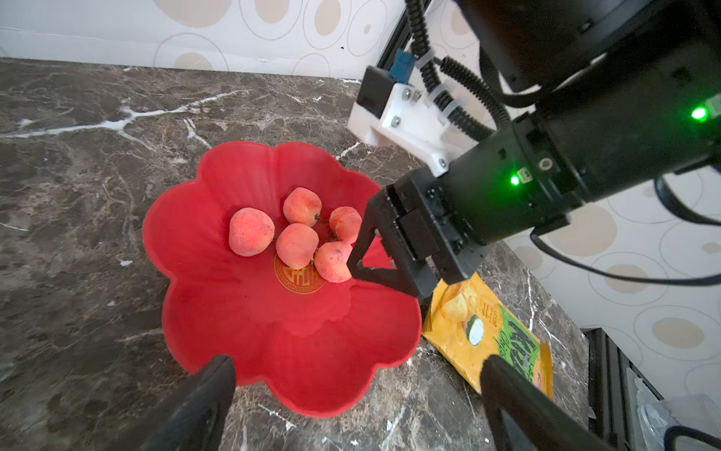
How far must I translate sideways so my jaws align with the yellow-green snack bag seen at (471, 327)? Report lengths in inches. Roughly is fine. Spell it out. right six inches
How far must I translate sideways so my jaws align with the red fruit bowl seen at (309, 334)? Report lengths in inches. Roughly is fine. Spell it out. left two inches
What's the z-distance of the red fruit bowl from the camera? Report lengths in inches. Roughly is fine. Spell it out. nine inches
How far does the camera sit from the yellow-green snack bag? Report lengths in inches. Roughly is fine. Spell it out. twelve inches
